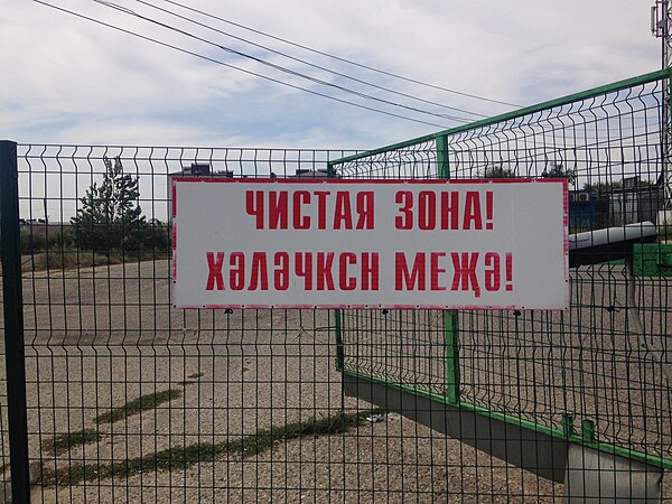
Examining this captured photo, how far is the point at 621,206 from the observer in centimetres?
384

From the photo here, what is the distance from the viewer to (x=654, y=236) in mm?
3768

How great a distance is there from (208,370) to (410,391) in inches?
195

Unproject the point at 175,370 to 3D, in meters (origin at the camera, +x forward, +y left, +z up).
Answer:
(9.73, 2.51, -1.85)

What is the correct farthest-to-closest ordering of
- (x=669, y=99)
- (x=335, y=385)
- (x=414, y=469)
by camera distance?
(x=335, y=385)
(x=414, y=469)
(x=669, y=99)

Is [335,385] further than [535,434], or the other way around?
[335,385]

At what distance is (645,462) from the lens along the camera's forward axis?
12.8 ft

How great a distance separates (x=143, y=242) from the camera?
3.97 m

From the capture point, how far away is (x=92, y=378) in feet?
30.4

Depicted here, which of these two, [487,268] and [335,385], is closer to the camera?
[487,268]

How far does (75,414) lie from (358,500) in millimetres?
4073

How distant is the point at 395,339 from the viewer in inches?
251

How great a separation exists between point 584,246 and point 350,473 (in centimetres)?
255

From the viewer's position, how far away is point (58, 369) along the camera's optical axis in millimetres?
9820

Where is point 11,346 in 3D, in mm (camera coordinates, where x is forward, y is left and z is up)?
(3734, 1945, -568)

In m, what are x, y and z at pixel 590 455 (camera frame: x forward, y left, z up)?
(4.15, -1.70, -1.36)

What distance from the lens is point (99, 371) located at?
949 centimetres

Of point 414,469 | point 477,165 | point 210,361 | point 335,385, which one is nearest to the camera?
point 477,165

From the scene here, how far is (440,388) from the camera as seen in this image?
559 centimetres

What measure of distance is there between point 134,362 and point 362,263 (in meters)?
7.52

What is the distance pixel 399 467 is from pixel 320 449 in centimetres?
76

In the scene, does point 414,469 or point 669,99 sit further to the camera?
point 414,469

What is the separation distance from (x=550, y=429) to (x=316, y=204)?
2431 mm
